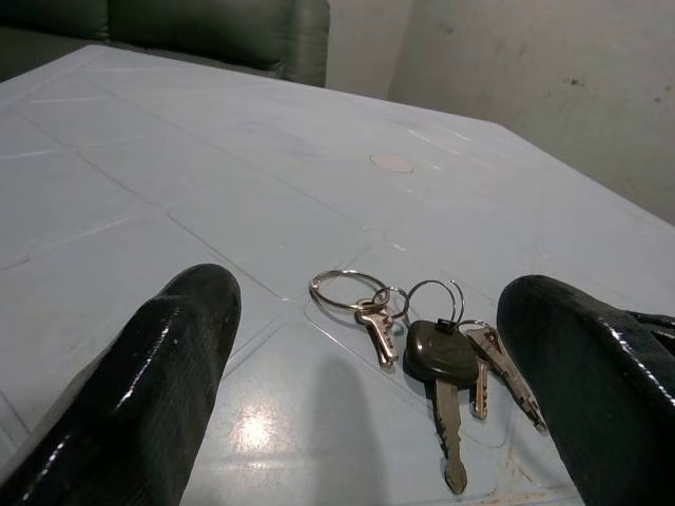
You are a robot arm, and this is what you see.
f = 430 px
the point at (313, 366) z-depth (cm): 18.0
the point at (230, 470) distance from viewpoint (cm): 13.1
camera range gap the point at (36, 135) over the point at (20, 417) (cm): 18.3
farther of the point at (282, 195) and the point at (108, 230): point at (282, 195)
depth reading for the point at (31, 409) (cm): 13.3
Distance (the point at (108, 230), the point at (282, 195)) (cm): 12.8
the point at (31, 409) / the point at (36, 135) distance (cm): 25.8
